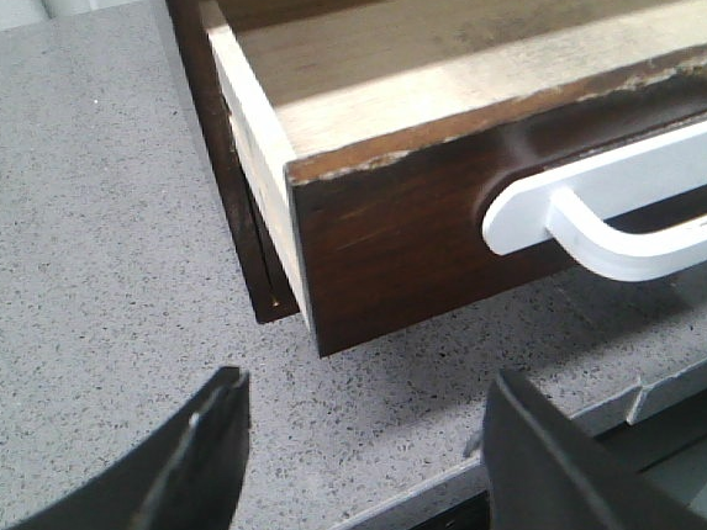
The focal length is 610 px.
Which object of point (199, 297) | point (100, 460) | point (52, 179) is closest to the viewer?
point (100, 460)

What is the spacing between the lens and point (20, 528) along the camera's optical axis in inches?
2.58

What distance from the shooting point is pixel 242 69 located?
0.215 metres

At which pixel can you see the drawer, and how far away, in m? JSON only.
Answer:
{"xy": [391, 237], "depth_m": 0.178}

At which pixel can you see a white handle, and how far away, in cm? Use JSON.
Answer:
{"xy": [624, 201], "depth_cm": 19.8}

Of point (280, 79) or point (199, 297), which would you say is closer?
point (280, 79)

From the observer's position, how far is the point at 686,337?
0.334 meters

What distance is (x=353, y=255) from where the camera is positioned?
0.581 feet

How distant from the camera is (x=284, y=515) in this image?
0.285 m

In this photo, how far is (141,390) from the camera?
0.334 meters

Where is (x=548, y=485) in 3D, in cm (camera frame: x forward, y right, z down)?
(8.4, 2.7, 3.0)

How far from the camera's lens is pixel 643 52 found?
0.324 metres

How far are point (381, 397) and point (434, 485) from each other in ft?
0.167

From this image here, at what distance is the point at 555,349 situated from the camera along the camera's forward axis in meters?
0.334

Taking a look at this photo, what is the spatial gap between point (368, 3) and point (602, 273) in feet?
0.848

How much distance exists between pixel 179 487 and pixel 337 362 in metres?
0.263

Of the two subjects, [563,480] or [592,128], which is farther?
[592,128]

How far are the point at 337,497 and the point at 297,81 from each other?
0.205 meters

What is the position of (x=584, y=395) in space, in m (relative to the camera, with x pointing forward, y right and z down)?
(0.315, 0.119, 0.067)
